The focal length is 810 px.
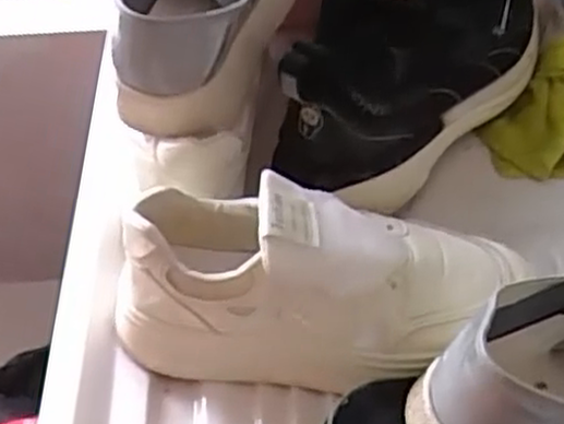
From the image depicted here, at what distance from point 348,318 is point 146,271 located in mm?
120

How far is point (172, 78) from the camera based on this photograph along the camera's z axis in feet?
1.72

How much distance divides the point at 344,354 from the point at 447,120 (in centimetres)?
22.3

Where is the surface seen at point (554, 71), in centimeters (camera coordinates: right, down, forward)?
(23.3, -12.0, 67.7)

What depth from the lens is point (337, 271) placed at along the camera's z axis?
45.4 centimetres

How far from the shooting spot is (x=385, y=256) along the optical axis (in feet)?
1.54

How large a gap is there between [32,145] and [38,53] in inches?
10.35

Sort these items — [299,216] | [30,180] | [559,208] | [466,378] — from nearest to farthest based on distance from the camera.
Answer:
[466,378] < [299,216] < [559,208] < [30,180]

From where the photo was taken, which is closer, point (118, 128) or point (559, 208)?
point (559, 208)

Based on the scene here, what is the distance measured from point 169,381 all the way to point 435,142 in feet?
0.86

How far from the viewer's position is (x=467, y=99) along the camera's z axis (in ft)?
2.07

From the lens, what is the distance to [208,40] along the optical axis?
50.3cm

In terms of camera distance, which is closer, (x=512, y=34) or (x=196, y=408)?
(x=196, y=408)

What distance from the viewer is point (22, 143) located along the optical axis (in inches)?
60.79

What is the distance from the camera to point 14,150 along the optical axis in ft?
5.10

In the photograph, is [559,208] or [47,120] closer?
[559,208]

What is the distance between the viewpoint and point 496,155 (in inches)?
25.39

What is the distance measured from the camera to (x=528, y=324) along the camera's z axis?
458 millimetres

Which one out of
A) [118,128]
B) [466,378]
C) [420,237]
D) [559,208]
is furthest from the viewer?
[118,128]

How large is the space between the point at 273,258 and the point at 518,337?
14.6cm

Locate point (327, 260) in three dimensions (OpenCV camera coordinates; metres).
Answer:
(0.025, 0.027, 0.451)

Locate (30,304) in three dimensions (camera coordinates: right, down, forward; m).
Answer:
(-0.530, 0.194, 1.776)

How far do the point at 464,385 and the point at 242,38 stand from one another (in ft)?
0.89
